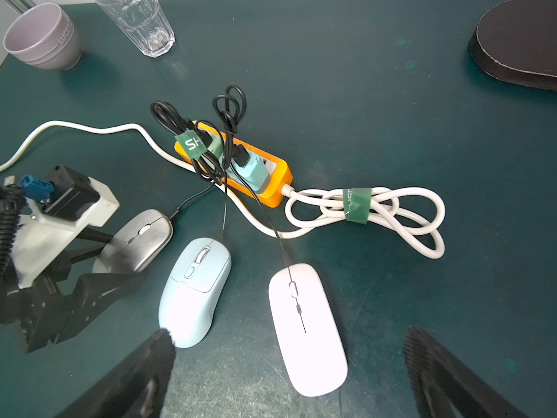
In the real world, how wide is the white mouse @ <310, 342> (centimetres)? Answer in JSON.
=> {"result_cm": 5.8}
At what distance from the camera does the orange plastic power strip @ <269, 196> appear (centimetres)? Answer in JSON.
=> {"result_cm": 27.7}
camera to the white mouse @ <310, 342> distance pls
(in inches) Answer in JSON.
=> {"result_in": 9.0}
